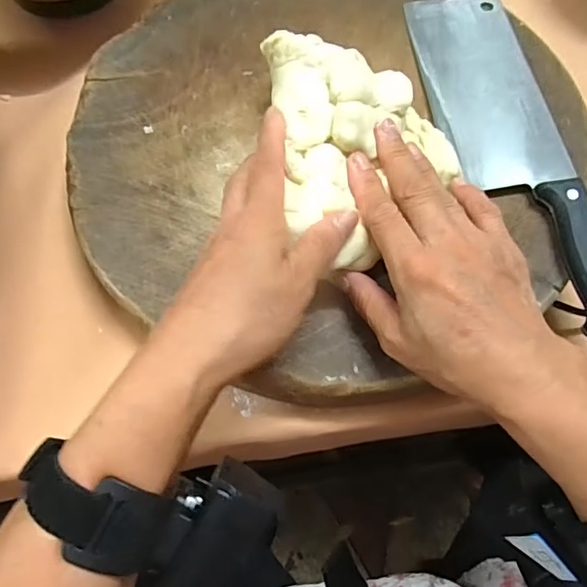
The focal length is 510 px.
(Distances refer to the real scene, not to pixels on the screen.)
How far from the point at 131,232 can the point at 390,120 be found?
0.564 ft

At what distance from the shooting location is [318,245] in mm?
256

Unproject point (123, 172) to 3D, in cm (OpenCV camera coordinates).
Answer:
(-11.0, -7.9, 35.4)

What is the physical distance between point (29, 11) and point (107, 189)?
244 mm

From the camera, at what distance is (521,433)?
232mm

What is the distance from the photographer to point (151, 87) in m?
0.383

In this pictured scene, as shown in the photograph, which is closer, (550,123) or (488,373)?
(488,373)

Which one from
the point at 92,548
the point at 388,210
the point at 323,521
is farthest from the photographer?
the point at 323,521

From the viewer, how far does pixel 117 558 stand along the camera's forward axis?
8.32 inches

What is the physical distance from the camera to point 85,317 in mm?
352

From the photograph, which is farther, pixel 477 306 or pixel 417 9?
pixel 417 9

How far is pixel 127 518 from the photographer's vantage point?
21.2 cm

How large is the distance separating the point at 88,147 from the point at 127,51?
88 mm

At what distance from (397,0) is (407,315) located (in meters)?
0.292

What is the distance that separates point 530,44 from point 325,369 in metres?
0.300

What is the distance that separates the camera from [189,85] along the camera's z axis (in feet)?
1.259

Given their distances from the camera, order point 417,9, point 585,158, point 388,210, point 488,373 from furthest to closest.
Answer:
1. point 417,9
2. point 585,158
3. point 388,210
4. point 488,373

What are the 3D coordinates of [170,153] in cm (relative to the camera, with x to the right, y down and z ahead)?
(-8.1, -9.3, 35.9)

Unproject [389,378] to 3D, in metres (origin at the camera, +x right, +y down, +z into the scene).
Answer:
(0.056, 0.049, 0.286)

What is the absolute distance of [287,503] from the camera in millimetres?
943

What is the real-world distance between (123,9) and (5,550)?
464mm

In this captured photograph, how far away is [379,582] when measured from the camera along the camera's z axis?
0.375 metres
